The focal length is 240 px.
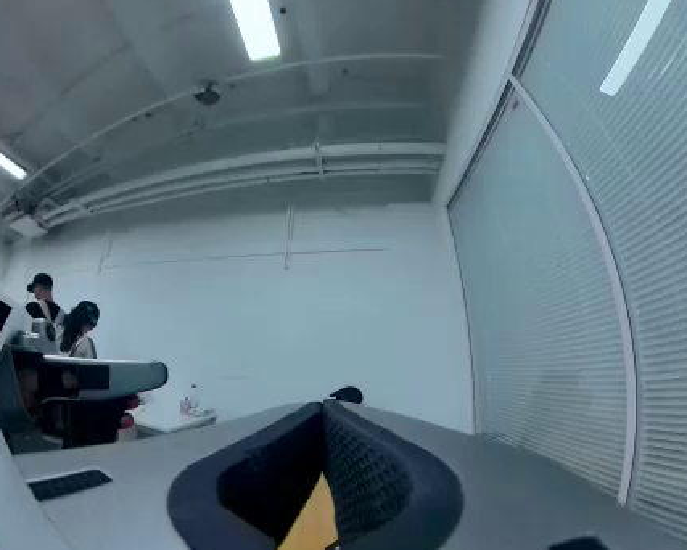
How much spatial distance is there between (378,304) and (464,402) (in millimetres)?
1084

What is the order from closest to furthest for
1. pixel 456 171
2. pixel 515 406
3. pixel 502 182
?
pixel 515 406, pixel 502 182, pixel 456 171

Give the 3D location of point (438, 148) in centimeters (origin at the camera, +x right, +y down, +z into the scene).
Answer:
(89.9, -117.4, 208.8)

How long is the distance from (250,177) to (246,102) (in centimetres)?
125.5

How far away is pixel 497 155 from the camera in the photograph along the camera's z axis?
1.328 m

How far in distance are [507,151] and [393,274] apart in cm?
138.5

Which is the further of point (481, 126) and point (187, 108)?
point (187, 108)

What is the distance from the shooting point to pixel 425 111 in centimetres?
246.2

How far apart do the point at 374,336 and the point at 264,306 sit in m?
1.055

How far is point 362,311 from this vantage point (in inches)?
85.68

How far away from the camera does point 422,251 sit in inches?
93.40

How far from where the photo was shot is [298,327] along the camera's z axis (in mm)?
2147

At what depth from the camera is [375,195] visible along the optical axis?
2.691 m

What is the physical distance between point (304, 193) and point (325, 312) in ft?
4.713

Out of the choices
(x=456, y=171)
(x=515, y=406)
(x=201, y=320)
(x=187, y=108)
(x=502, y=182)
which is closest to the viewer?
(x=515, y=406)

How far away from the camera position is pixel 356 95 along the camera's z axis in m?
2.576

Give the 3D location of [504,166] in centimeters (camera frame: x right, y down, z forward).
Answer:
(97.7, -65.0, 128.1)

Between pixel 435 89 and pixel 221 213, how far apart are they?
275.5cm

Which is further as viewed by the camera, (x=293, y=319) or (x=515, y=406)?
(x=293, y=319)

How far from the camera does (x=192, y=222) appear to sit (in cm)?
268.1

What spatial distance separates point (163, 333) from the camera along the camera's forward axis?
2.152 m

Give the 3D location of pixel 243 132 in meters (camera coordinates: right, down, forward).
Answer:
(-1.295, -1.907, 2.821)

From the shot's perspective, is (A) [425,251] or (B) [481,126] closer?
(B) [481,126]
